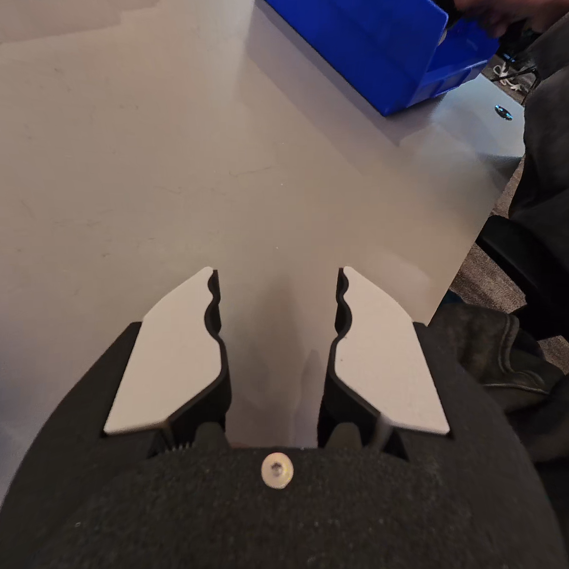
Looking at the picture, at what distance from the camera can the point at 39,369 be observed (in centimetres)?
13.9

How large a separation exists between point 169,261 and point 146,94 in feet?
0.568

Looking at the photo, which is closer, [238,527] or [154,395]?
[238,527]

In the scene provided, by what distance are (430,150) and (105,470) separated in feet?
1.367

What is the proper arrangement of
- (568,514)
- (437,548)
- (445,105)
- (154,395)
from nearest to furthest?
(437,548), (154,395), (568,514), (445,105)

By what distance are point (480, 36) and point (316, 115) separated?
290 mm

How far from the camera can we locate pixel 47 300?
0.503 ft

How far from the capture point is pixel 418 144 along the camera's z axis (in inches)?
13.25

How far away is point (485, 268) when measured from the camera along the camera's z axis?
1.347 meters

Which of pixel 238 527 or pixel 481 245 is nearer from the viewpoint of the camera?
pixel 238 527

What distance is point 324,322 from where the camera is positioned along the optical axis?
19.9 cm

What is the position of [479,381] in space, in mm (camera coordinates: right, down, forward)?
(212, 106, 286)

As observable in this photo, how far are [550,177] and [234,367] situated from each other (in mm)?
400

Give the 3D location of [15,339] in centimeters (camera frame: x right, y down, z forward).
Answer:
(-14.8, 3.1, 14.2)

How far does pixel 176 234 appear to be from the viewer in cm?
19.4

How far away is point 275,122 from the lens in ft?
0.907

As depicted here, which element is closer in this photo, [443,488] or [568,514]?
[443,488]

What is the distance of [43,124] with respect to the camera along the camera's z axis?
0.199 m

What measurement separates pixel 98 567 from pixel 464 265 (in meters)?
1.577

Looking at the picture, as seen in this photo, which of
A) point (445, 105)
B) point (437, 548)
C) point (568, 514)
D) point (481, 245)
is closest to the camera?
point (437, 548)

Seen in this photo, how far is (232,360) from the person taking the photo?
17.0 centimetres

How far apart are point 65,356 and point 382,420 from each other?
0.169 m

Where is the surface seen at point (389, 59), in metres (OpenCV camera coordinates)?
(0.116, -0.248, 0.295)
